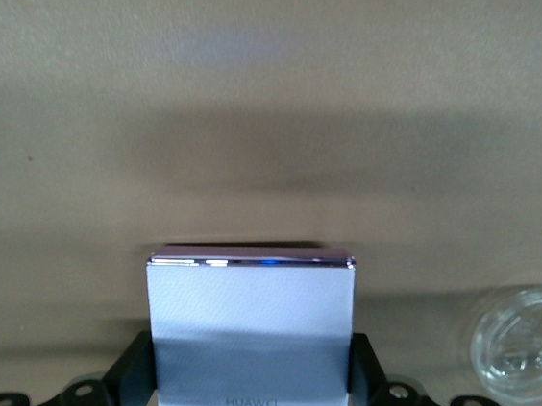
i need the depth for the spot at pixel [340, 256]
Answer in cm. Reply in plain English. Along the camera's viewing axis, the spot at pixel [340, 256] is 13.0 centimeters out.
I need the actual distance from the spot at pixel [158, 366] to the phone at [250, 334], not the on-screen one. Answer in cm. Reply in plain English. The Euclidean distance from the spot at pixel [158, 366] to the phone at [250, 334] measures 3.7 centimeters.
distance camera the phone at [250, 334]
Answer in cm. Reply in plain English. The estimated depth of the phone at [250, 334] from the camera is 13.1 centimeters.
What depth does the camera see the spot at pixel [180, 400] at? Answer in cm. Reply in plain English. The estimated depth of the spot at pixel [180, 400] from the camera is 13.7 centimeters.
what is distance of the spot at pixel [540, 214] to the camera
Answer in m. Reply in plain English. The spot at pixel [540, 214] is at a depth of 0.155 meters.
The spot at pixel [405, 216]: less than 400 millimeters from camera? yep
